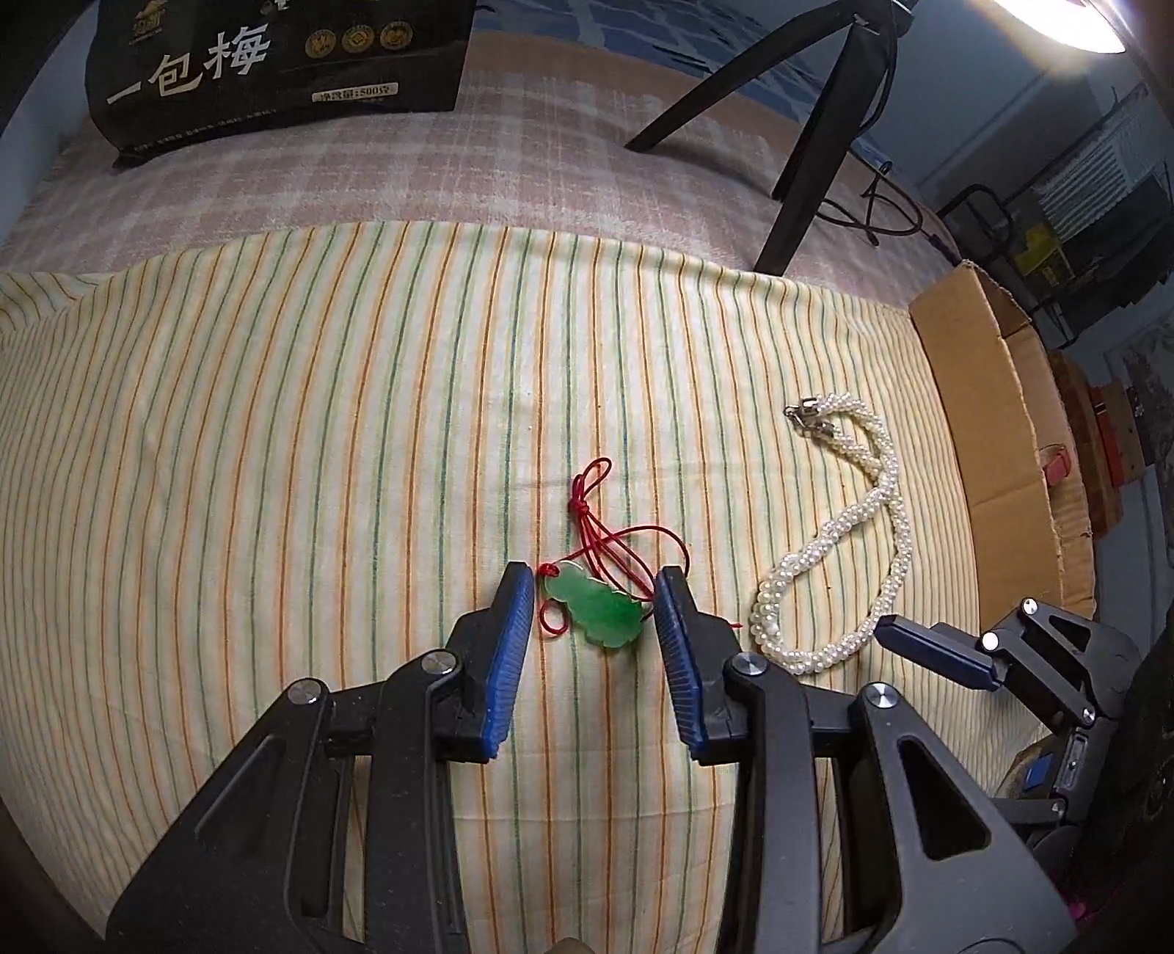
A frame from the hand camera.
Any idea how wide the green pendant is, in cm? Number only. 1.5
What is the direct line distance between the black tripod near [833, 133] and the green pendant near [609, 617], in cm? Number only. 22.1
Of the two, the black tripod and the yellow striped sheet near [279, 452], which one is farther back? black tripod
Depth to the green pendant, please. (in cm) Number only. 12.6
